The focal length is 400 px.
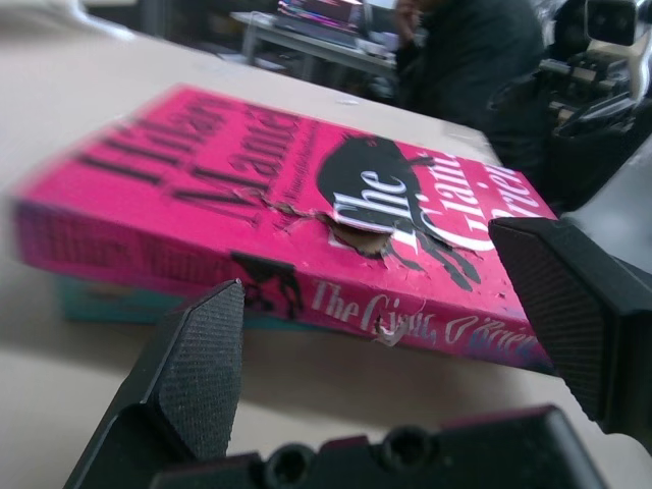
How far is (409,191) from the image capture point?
21.1cm

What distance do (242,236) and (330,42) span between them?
1.190 m

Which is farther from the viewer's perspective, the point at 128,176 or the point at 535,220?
the point at 128,176

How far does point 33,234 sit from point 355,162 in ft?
0.495

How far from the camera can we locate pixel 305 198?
0.175 metres

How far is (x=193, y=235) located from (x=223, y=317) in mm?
45

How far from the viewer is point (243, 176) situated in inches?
6.92

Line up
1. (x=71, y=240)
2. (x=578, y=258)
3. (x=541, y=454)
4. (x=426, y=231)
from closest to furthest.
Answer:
(x=541, y=454) → (x=578, y=258) → (x=71, y=240) → (x=426, y=231)

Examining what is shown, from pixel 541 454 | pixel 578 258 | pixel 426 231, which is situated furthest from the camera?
pixel 426 231

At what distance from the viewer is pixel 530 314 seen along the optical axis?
0.089 metres

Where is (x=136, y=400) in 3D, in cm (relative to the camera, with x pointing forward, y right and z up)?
(6.1, -2.9, -2.4)

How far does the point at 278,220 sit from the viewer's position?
0.154 metres

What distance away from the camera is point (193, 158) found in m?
0.178

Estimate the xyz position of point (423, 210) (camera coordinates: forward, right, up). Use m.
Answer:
(0.198, 0.048, 0.018)

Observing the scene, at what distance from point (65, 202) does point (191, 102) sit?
13.2cm

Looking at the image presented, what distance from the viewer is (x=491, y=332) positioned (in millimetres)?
149

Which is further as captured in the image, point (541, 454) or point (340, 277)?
point (340, 277)

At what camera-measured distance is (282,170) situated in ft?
0.627

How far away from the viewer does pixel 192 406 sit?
7.1cm

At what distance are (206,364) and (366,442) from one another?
0.040 meters

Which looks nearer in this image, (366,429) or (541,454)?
(541,454)

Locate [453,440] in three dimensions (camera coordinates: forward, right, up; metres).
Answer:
(0.047, 0.015, -0.023)
